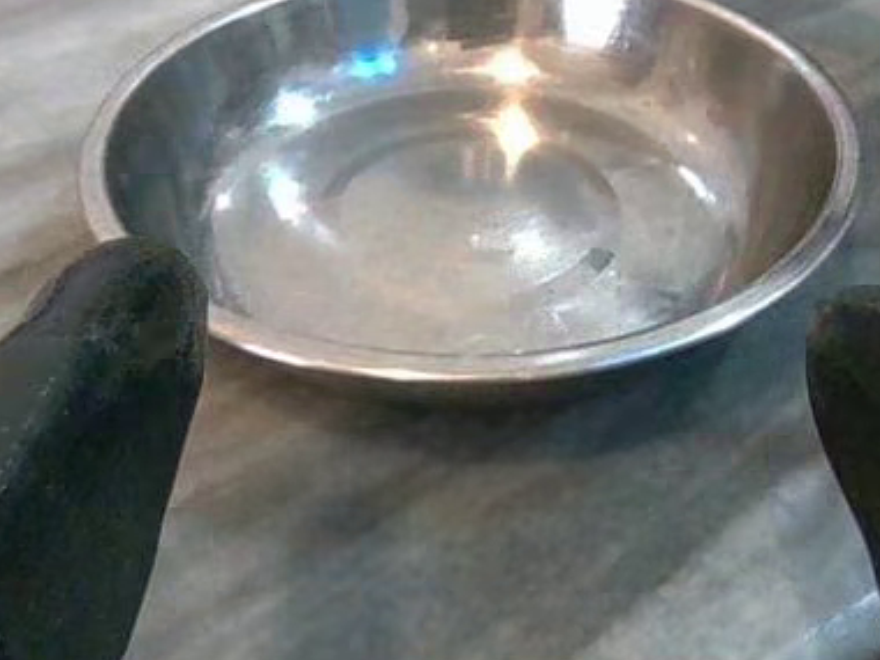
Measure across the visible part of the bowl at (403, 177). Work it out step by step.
Physical size: about 14.7 cm
Endpoints: (82, 177), (858, 177)
Size in pixels = 858 - 82 = 776 px
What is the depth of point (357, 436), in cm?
16.3
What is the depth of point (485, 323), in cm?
18.5
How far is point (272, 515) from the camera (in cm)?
15.1
